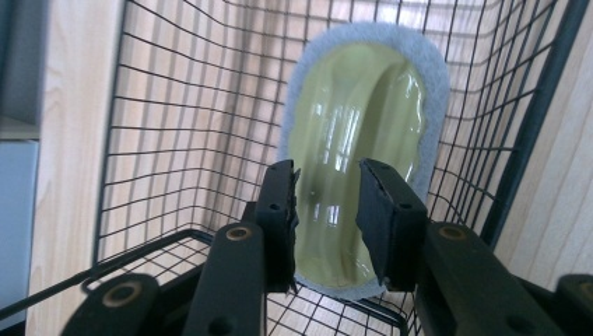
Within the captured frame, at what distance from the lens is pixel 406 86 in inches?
4.43

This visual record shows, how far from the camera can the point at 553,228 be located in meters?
0.14

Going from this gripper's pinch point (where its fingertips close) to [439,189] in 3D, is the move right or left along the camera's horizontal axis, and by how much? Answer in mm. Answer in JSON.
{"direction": "right", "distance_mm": 65}

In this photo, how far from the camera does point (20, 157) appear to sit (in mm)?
1034

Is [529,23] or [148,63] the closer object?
[529,23]

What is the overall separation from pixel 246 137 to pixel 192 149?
0.04m

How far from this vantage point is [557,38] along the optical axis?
0.230 feet

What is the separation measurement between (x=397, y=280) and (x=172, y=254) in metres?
0.19

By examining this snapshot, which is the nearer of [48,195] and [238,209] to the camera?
[238,209]

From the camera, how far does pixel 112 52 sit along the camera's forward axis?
224 millimetres

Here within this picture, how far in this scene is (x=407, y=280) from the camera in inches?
2.90

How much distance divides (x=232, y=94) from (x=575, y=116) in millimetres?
178

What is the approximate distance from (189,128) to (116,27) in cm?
9.7

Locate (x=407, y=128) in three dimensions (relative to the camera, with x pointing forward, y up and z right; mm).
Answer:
(113, 15, 42)

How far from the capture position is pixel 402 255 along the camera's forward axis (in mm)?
72

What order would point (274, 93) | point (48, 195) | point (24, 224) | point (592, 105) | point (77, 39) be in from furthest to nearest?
point (24, 224) → point (48, 195) → point (77, 39) → point (274, 93) → point (592, 105)

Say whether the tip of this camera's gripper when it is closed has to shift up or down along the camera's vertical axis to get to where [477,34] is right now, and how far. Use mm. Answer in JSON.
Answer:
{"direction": "up", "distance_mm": 70}

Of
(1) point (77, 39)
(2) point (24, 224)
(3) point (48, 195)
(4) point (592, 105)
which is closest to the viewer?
(4) point (592, 105)

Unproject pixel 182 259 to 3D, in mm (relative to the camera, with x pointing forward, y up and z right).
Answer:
(220, -67, -82)

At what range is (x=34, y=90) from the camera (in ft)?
3.76

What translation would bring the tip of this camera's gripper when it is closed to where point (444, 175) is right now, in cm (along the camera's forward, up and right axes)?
(4.3, 0.2, 6.6)

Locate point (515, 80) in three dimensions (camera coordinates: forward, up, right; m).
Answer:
(0.142, 0.041, 0.104)

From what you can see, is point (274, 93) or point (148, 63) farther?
point (148, 63)

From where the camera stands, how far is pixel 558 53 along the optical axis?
0.07 meters

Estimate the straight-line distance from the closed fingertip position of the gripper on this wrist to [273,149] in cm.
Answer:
8.0

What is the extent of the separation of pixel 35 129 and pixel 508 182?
4.753 feet
